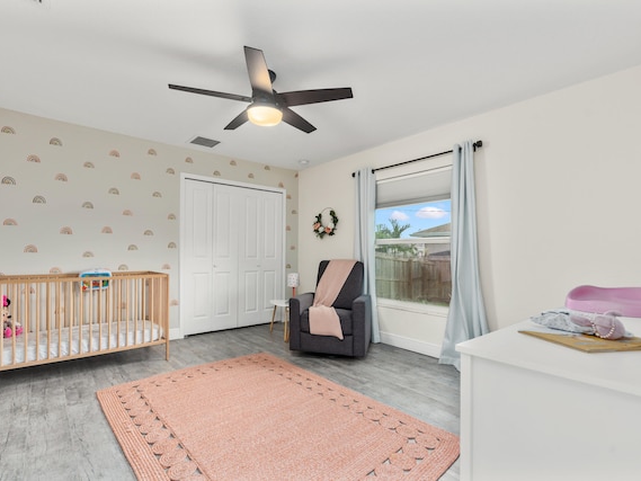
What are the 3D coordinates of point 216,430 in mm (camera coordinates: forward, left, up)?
(2003, 635, -1161)

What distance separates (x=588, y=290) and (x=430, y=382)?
1329mm

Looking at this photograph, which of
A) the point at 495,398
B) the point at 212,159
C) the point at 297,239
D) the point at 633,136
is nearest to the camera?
the point at 495,398

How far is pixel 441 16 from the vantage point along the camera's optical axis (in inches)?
73.4

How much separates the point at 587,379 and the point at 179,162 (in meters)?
4.31

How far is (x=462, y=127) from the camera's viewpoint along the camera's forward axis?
332 centimetres

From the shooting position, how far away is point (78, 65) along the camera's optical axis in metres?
2.31

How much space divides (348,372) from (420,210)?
191cm

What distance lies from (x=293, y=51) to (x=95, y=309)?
10.7ft

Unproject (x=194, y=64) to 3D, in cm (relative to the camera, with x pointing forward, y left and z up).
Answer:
(231, 89, 124)

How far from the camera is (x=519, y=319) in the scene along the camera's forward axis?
2930 mm

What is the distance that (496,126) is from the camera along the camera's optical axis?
10.1 feet

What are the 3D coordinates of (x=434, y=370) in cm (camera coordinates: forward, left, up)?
(310, -105, -120)

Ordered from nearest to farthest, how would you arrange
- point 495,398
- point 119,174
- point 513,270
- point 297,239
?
point 495,398
point 513,270
point 119,174
point 297,239

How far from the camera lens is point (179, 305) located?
4.11m

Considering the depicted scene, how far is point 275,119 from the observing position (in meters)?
2.37

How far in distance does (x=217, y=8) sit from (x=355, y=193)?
2.76 meters

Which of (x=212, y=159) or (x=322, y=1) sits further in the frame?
(x=212, y=159)

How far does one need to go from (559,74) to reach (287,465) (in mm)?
3162

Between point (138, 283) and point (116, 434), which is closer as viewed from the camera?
point (116, 434)

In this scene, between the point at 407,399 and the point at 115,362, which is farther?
the point at 115,362

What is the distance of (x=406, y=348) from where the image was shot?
374 centimetres

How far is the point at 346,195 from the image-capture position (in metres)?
4.45
